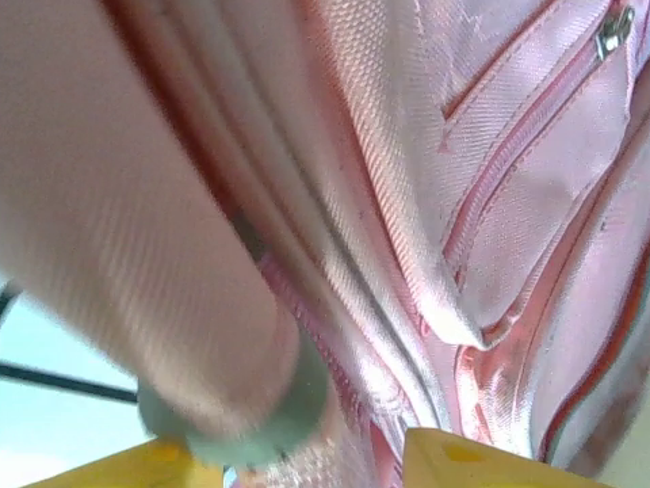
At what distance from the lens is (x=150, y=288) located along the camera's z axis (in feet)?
0.226

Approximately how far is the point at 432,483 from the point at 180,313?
0.140ft

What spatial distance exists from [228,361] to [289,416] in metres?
0.014

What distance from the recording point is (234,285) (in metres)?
0.076

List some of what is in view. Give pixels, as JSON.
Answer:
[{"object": "backpack", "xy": [522, 201]}]

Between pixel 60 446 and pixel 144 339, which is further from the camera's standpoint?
pixel 60 446

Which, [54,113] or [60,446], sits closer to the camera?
[54,113]

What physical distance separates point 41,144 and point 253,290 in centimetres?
3.4

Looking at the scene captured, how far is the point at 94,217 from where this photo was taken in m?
0.066

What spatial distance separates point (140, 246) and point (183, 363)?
0.056 feet

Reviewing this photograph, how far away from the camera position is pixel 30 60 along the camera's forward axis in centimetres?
6.5

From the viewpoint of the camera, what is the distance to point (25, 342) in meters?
0.123

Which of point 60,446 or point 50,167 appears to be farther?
point 60,446

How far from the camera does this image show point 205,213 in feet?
0.251

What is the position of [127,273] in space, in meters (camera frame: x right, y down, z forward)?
(-0.025, 0.004, 0.068)

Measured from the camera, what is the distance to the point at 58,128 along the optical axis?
0.065 meters

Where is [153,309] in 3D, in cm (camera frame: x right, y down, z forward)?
(-2.2, 0.9, 6.9)

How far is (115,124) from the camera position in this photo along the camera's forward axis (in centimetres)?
6.9
